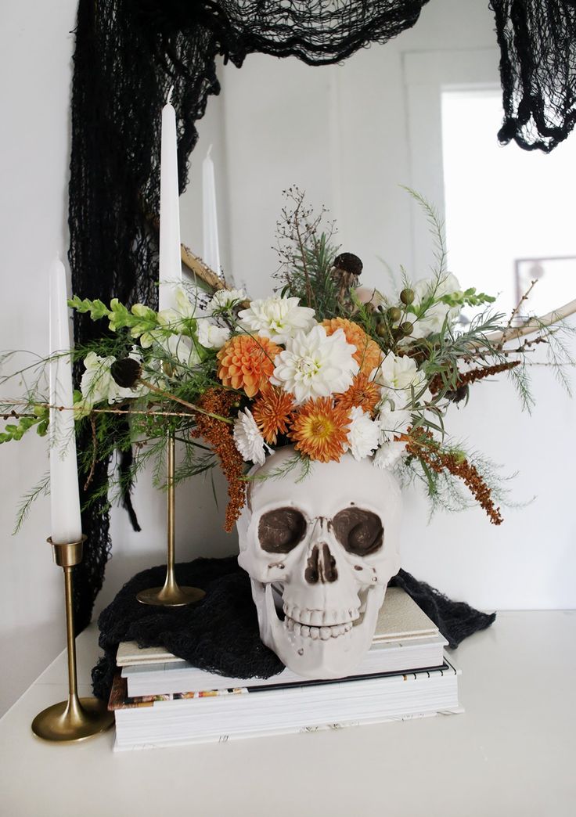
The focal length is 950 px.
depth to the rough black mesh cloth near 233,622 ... 832 millimetres
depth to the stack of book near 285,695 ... 794 millimetres
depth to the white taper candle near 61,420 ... 821 millimetres
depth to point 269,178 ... 1012 millimetres
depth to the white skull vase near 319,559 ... 760 millimetres
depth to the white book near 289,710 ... 799 millimetres
